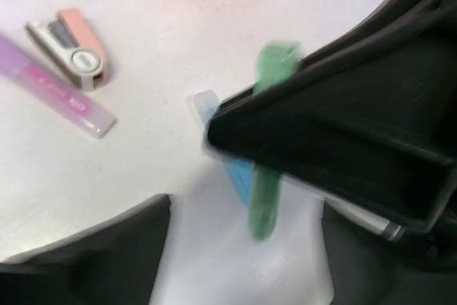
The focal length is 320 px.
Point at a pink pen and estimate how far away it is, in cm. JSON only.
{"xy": [18, 66], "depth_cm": 23.6}
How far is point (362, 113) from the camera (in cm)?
10.1
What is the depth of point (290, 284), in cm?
30.3
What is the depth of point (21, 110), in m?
0.243
